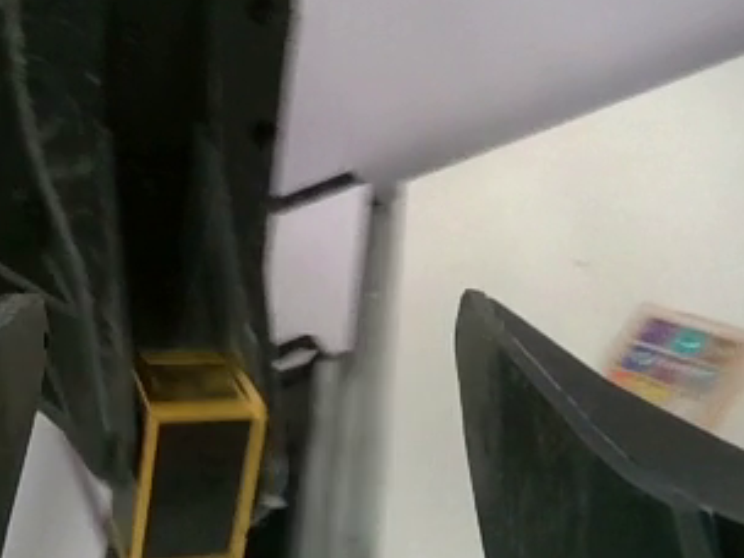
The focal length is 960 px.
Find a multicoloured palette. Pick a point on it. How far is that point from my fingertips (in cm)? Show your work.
Where the fingertips would meet: pixel (248, 317), depth ≈ 14.9 cm
Multicoloured palette: pixel (688, 365), depth ≈ 50.3 cm
Forward = object depth − fingertip depth = 50.3 − 14.9 = 35.4 cm
Right of the fingertips ≈ 21.7 cm
Down from the fingertips ≈ 6.5 cm
Total distance = √(forward² + right² + down²) = √(35.4² + 21.7² + 6.5²) = 42.0 cm
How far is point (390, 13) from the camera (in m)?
0.719
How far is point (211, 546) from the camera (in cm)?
18.5
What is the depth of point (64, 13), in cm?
21.9
